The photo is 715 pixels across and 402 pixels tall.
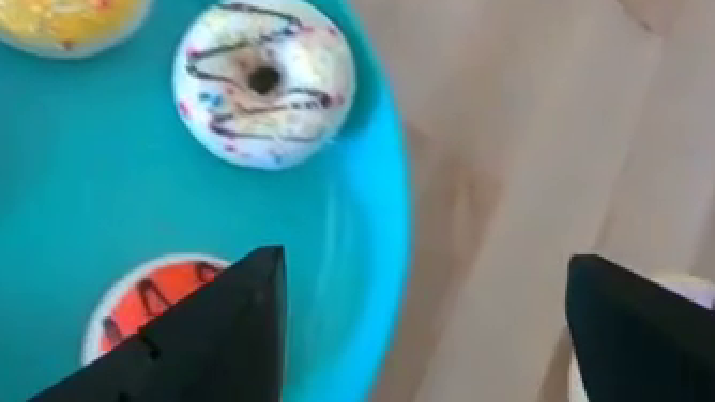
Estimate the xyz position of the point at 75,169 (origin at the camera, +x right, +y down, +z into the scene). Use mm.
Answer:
(-74, -8, 184)

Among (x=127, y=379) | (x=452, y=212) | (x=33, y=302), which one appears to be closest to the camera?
(x=127, y=379)

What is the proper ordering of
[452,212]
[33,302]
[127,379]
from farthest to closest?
1. [452,212]
2. [33,302]
3. [127,379]

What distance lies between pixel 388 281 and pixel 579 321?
0.10m

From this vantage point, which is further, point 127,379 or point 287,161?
point 287,161

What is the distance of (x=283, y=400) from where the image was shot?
0.639ft

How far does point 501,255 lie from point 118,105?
0.434ft

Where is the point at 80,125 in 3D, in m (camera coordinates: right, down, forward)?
(-0.074, -0.020, 0.185)

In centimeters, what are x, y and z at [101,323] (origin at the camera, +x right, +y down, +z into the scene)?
(-6.2, 3.0, 17.2)

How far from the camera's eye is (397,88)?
8.95 inches

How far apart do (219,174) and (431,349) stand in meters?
0.09

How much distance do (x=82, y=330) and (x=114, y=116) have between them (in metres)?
0.06

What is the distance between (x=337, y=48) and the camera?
0.19m

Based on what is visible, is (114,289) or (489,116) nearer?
(114,289)

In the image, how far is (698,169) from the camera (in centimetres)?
27.8

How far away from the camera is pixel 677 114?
0.28m

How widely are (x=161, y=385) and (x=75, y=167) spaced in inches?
5.26

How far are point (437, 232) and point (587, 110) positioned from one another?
8.0 cm

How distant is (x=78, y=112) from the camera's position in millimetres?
185

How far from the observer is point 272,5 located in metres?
0.19

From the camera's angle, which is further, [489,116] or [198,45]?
[489,116]

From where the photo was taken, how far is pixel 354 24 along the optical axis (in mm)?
196

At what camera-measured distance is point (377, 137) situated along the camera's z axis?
20.1 centimetres
